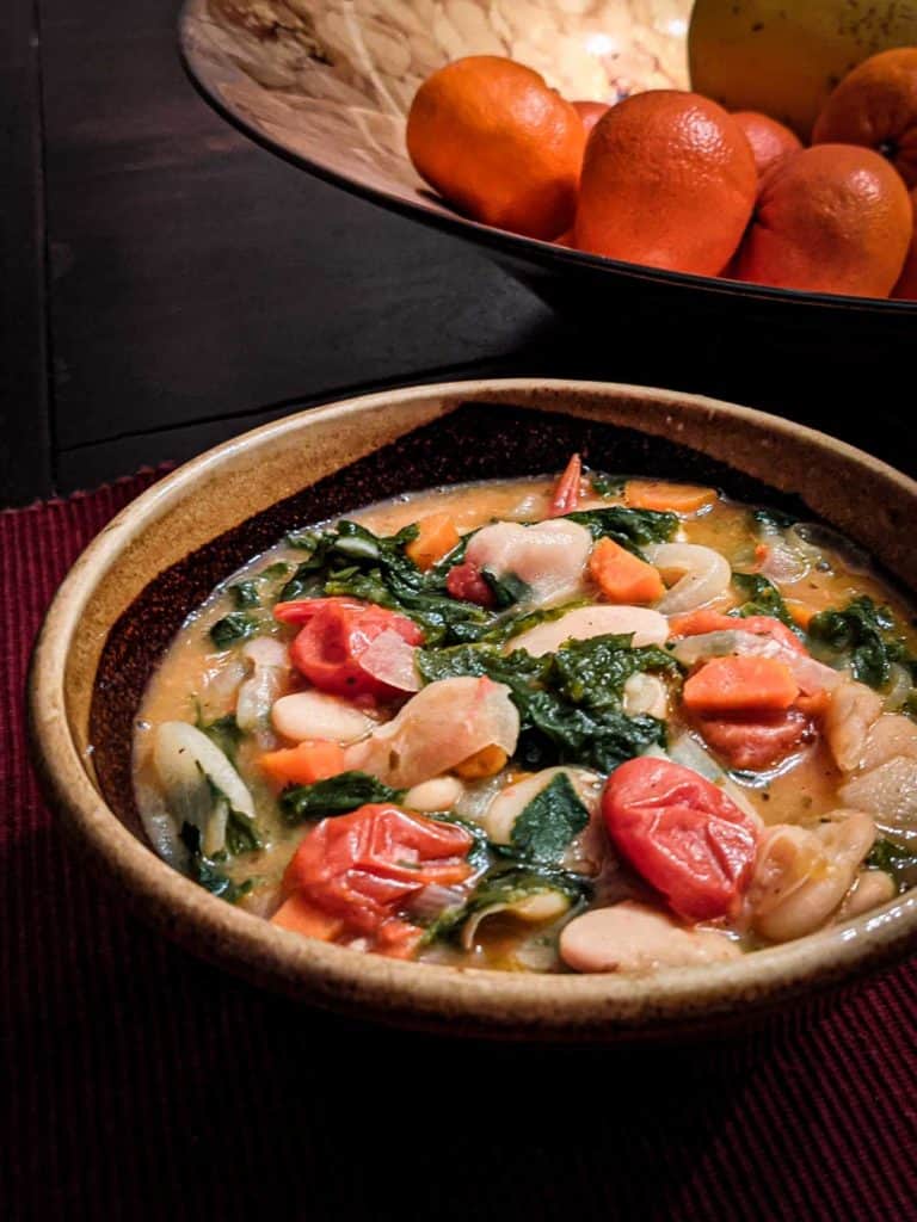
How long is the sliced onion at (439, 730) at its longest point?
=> It's 29 millimetres long.
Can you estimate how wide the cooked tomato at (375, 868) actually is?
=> I'd put it at 23 millimetres.
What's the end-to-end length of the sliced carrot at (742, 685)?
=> 19 millimetres.
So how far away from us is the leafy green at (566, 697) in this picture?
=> The depth is 315 millimetres.
